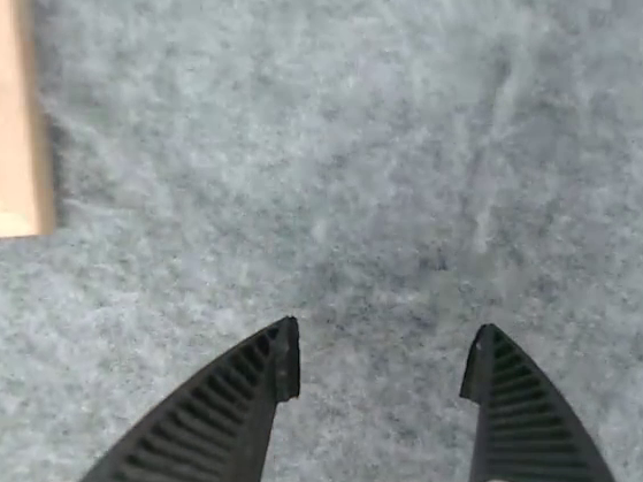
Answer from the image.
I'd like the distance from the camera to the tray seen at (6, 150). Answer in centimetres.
Around 12.9 centimetres.
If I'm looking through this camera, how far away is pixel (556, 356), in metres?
Around 0.146 metres.
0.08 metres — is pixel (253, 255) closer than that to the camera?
No.
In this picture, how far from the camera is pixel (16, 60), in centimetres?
Around 12.7 centimetres.
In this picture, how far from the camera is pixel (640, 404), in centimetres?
Around 14.8 centimetres.
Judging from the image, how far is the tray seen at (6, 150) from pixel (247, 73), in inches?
Around 2.4 inches.
